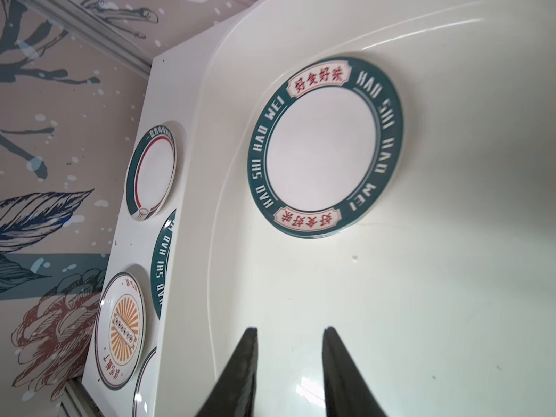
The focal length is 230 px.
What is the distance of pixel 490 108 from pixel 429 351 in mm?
187

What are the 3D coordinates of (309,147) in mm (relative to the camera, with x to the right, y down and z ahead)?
(35, -63, 254)

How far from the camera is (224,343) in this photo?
291mm

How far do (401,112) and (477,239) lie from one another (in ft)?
0.367

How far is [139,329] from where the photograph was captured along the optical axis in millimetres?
421

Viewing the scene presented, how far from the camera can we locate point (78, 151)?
21.43 inches

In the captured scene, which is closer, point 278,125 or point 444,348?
point 444,348

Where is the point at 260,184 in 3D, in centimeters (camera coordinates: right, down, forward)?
(-2.1, -2.7, 28.4)

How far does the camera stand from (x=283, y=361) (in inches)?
9.79

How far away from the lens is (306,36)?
0.822ft

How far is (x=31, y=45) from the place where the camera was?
475 mm

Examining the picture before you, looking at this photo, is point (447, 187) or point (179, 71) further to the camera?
point (179, 71)

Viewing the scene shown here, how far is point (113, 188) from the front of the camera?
0.601 metres

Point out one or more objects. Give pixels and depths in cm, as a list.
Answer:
- red-lined plate [151,169]: 49.0 cm

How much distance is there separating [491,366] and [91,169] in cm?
73.4

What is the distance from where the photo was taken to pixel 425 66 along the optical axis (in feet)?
0.689

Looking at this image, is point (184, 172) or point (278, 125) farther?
point (278, 125)

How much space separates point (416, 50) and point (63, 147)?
26.31 inches
